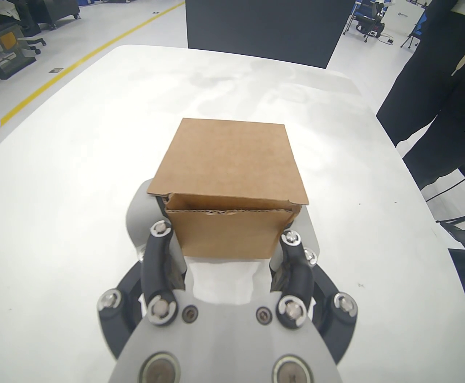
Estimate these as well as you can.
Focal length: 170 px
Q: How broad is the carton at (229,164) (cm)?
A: approx. 8.4 centimeters
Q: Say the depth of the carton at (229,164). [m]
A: approx. 0.105 meters
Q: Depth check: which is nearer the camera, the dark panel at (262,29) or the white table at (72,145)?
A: the white table
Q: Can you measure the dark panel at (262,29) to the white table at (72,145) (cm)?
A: approx. 96.8 centimeters
